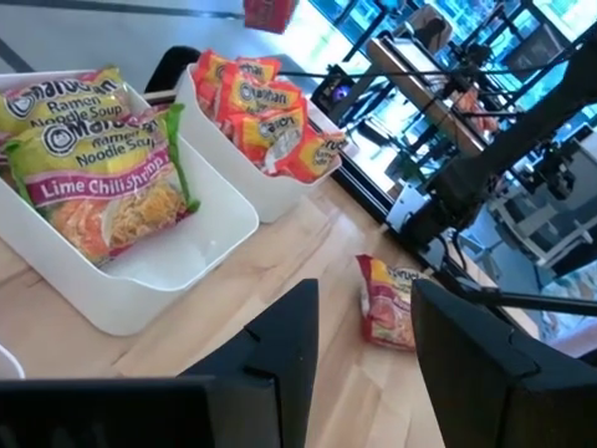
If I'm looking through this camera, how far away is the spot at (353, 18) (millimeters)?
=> 4282 millimeters
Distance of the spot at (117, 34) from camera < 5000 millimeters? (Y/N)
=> Y
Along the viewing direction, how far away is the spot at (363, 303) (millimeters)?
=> 498 millimeters
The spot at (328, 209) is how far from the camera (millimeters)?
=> 618 millimeters
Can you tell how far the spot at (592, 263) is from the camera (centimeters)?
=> 336.9 centimeters
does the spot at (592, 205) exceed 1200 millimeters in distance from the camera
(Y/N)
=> Y
